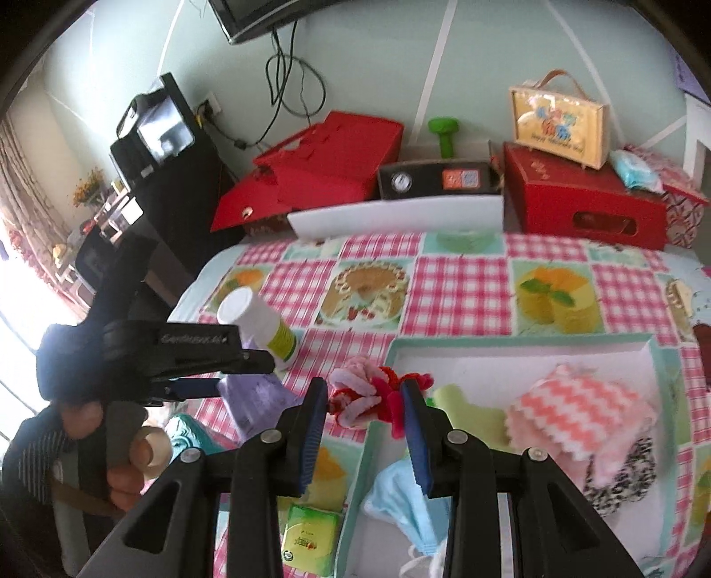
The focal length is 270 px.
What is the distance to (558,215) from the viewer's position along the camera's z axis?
1.123ft

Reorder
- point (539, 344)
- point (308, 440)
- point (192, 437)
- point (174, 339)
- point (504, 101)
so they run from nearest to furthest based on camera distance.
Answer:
point (308, 440) < point (174, 339) < point (192, 437) < point (539, 344) < point (504, 101)

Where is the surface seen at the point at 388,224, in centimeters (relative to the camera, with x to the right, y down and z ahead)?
(4.7, -15.1, 44.7)

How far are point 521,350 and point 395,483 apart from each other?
165 mm

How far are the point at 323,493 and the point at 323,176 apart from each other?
0.454 meters

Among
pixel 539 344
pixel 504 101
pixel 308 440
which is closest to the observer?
pixel 308 440

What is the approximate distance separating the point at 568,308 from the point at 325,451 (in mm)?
298

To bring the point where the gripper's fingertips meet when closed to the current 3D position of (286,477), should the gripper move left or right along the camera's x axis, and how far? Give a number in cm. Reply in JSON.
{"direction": "left", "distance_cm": 2.1}

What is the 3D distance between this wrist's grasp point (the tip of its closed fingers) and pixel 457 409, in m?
0.073

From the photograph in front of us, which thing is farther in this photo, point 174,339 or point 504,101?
point 504,101

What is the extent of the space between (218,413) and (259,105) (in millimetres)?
794

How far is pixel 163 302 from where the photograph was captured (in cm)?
68.6

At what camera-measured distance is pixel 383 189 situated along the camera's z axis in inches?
16.01

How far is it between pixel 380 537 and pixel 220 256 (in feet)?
2.005

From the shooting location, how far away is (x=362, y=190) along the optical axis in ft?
1.391

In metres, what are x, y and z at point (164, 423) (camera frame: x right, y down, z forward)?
(-0.294, 0.165, 0.307)

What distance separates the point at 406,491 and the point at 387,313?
20.2 cm

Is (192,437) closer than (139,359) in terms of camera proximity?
No

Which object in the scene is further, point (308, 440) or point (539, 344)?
point (539, 344)

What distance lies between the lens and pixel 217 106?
23.60 inches

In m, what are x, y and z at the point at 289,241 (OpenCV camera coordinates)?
(-0.136, -0.137, 0.495)

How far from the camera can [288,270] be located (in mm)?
433

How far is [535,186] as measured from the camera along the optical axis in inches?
13.28

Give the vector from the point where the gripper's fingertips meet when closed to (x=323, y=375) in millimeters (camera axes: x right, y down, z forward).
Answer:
(-42, 31, 165)

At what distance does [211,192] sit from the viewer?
2.177 feet

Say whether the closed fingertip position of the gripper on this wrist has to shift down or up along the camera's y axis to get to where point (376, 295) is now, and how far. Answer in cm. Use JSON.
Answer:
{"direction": "up", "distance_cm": 5.9}

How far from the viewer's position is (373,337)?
0.305 m
